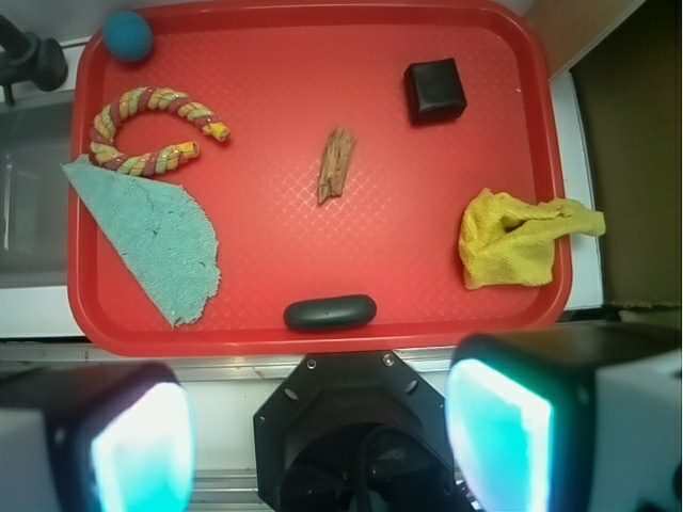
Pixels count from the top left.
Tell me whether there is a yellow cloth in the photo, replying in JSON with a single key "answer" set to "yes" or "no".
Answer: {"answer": "yes"}
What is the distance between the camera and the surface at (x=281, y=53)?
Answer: 326 mm
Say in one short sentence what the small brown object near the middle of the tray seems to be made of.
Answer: It seems to be made of wood or bark.
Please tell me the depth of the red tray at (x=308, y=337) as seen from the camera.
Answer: 290 mm
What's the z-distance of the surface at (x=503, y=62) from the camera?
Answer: 329 mm
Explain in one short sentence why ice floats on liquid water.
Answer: Ice floats because it is less dense than liquid water.
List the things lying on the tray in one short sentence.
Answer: There is a blue ball, a curved striped rope-like object, a teal piece of fabric, a small brown piece of wood, a black block, a smooth dark oblong object and a yellow cloth.
